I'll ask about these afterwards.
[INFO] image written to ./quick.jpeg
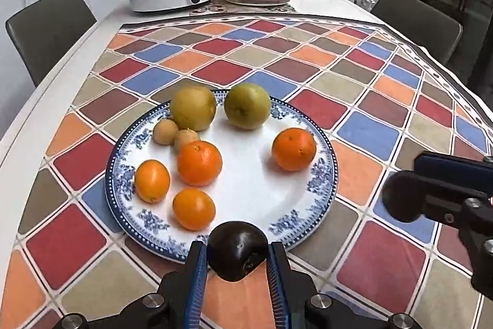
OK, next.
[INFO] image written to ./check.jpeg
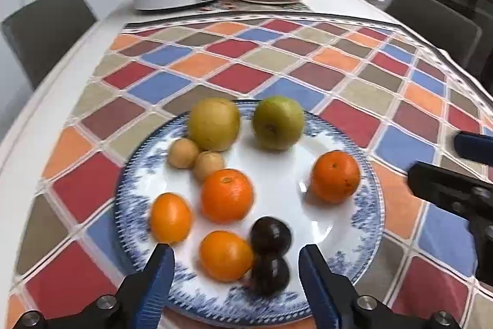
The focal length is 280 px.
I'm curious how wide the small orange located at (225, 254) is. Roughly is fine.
4 centimetres
